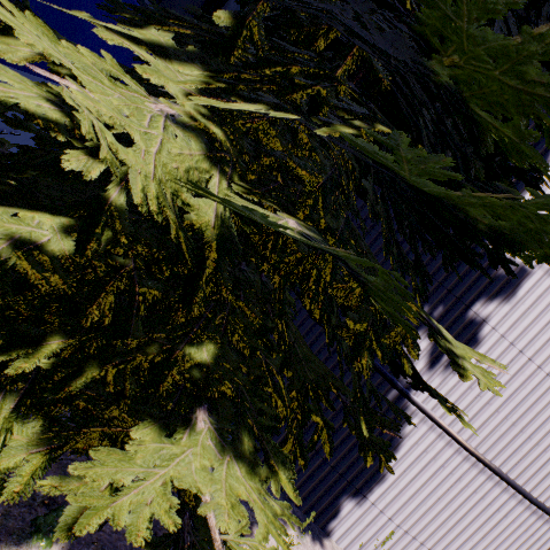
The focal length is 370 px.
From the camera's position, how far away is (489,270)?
5611mm

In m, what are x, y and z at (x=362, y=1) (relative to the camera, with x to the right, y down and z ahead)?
(0.61, -1.91, 2.38)

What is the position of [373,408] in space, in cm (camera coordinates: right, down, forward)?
(169, 222, 624)

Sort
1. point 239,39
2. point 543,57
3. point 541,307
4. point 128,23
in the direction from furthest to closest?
point 541,307 > point 128,23 > point 239,39 > point 543,57

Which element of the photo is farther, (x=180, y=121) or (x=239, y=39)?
(x=239, y=39)

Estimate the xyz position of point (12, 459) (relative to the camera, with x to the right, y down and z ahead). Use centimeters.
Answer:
(-207, 145, 327)

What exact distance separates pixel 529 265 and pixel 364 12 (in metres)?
2.84

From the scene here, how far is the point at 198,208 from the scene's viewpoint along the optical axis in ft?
7.76

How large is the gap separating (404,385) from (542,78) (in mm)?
5054

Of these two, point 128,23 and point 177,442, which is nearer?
point 177,442

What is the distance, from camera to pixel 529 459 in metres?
5.96

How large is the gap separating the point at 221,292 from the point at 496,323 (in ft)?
15.1

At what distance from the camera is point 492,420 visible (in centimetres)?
587

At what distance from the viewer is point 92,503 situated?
229cm

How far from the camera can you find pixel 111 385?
3.04m

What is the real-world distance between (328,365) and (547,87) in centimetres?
522

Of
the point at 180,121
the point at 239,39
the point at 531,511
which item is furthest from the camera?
the point at 531,511

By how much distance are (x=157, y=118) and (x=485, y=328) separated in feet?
18.5

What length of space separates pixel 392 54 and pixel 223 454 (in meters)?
3.57

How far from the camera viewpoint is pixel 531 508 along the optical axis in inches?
243

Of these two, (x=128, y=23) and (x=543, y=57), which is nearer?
(x=543, y=57)

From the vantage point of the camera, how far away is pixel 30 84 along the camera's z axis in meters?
3.44

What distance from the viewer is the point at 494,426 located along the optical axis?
5.88m
